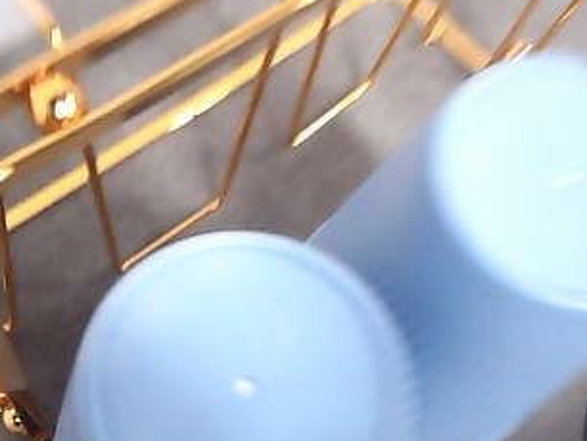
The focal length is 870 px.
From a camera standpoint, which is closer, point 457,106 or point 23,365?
point 457,106

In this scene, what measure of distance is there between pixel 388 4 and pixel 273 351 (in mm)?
258

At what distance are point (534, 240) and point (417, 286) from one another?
28mm

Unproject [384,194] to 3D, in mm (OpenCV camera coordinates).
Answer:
(21, -6, 197)

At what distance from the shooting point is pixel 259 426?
0.145m

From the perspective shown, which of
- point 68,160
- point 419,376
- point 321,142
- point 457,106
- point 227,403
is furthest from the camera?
point 321,142

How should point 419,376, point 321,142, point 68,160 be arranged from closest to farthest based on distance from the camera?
point 419,376
point 68,160
point 321,142

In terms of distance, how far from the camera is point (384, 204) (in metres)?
0.196

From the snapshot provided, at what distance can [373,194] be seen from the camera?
0.207 meters

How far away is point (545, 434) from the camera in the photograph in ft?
1.029

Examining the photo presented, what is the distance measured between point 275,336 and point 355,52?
9.12 inches

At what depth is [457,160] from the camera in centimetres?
17.5

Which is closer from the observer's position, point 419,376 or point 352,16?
point 419,376

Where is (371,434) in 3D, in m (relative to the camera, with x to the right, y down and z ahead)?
(0.013, 0.036, 0.148)

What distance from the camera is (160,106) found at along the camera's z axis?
0.337 m

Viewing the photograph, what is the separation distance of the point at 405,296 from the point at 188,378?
6.3 cm

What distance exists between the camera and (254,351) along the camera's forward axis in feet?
0.492

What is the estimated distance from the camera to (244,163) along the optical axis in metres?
0.334

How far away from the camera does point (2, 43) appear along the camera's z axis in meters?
0.161

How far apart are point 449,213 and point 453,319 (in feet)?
0.087

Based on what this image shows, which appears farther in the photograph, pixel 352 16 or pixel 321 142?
pixel 352 16

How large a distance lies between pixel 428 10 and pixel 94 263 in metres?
0.183

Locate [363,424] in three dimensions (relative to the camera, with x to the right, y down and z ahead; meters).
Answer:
(0.012, 0.035, 0.148)
